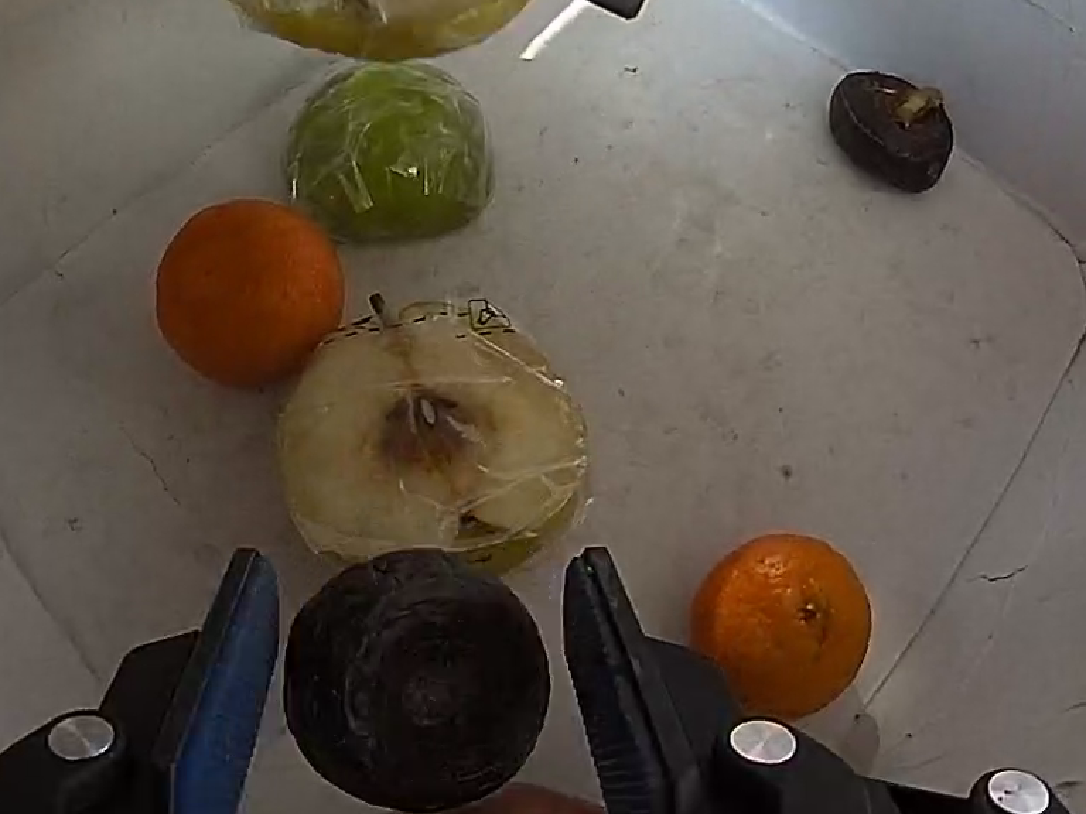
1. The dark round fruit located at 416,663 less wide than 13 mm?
No.
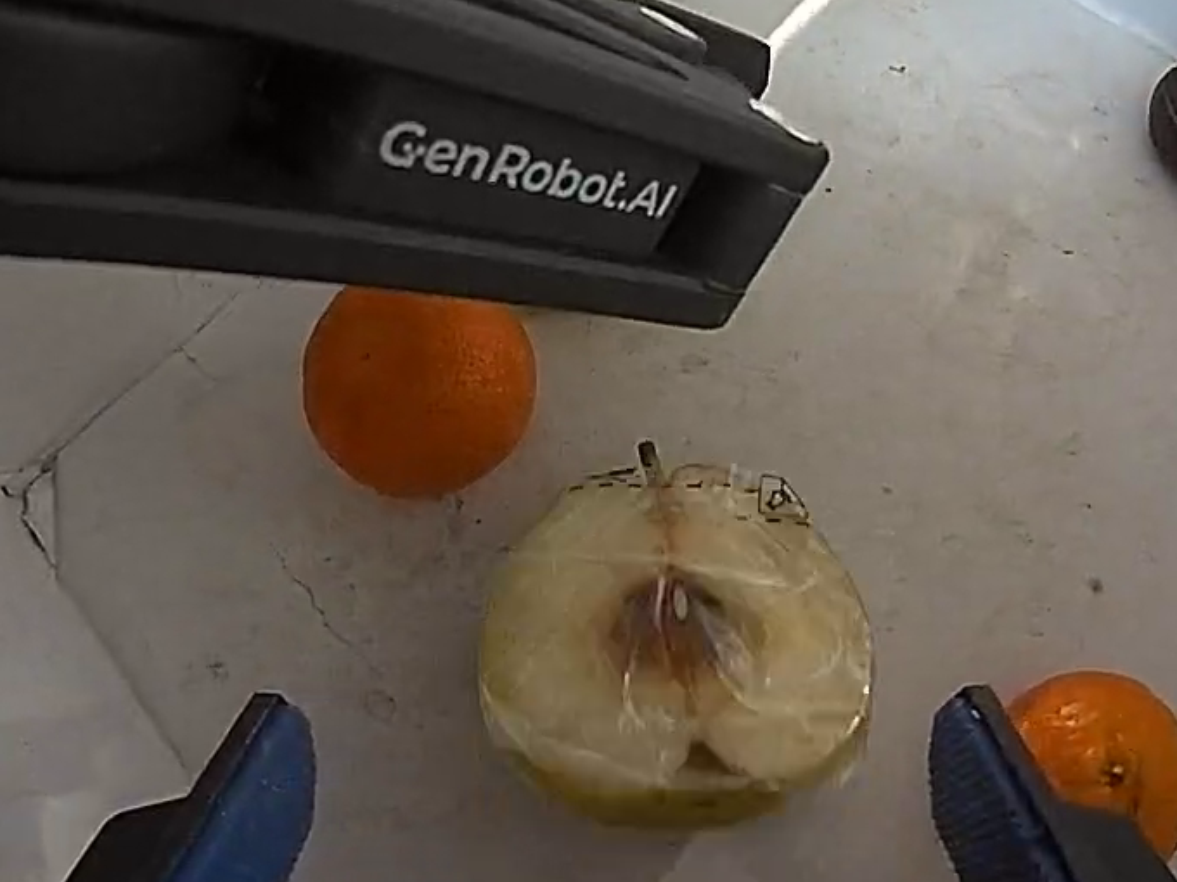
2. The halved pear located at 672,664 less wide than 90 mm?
Yes.
